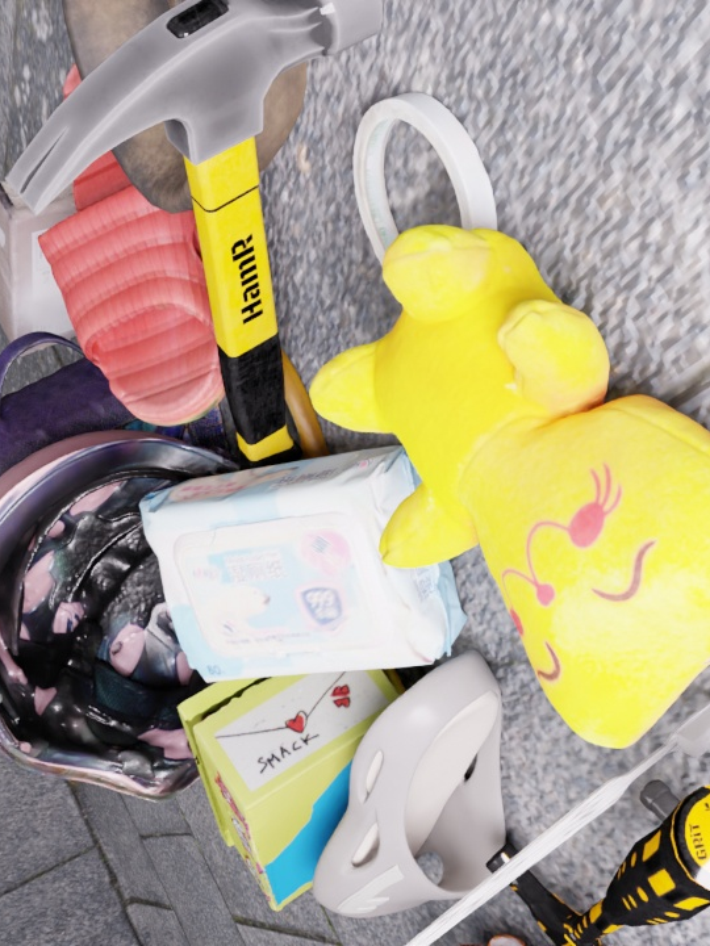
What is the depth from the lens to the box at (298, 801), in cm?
79.0
